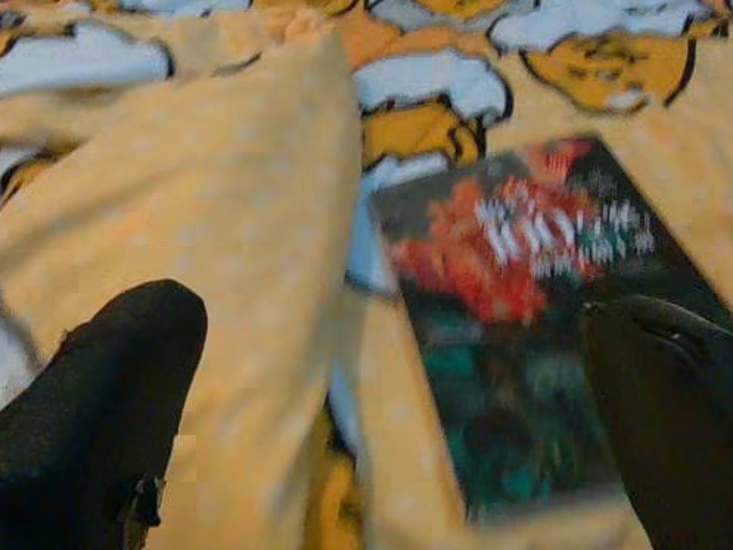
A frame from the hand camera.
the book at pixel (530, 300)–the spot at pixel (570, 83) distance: 8.1 inches
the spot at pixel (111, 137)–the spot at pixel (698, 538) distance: 12.8 inches
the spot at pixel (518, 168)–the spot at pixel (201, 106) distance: 7.1 inches
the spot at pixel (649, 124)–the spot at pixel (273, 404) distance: 11.7 inches
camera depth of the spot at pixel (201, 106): 13.1 inches
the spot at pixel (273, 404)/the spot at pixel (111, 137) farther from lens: The spot at pixel (111, 137)
